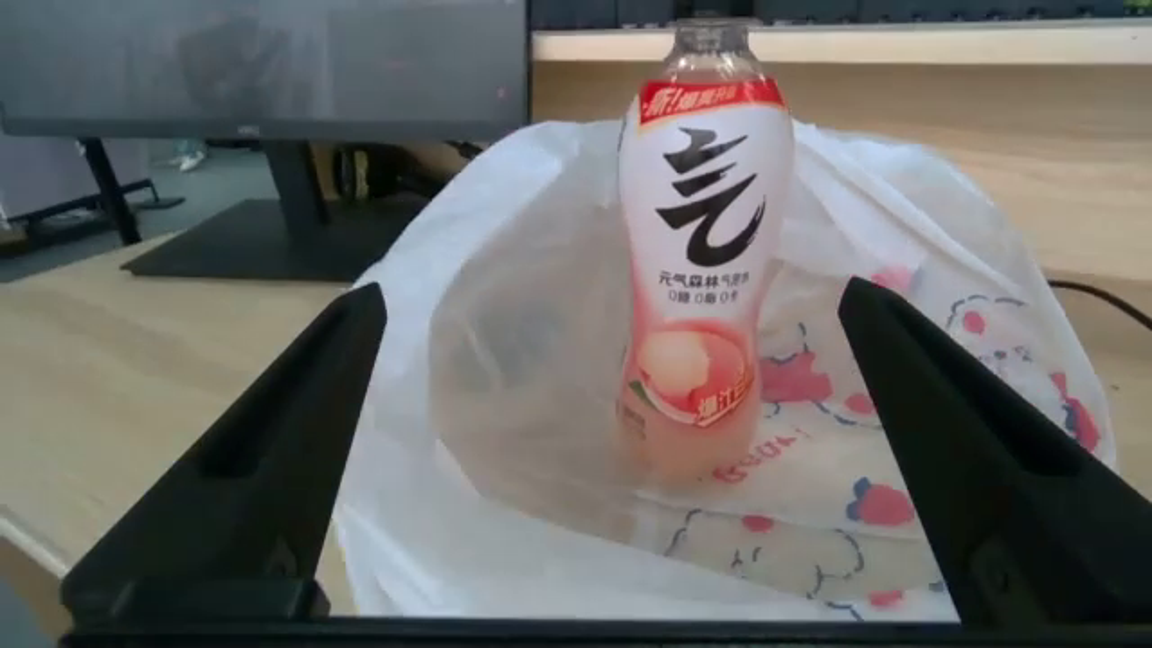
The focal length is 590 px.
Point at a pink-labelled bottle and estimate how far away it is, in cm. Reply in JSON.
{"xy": [706, 137], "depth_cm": 19.6}
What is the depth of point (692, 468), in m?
0.266
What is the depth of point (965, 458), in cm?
8.1
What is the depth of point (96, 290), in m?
0.496
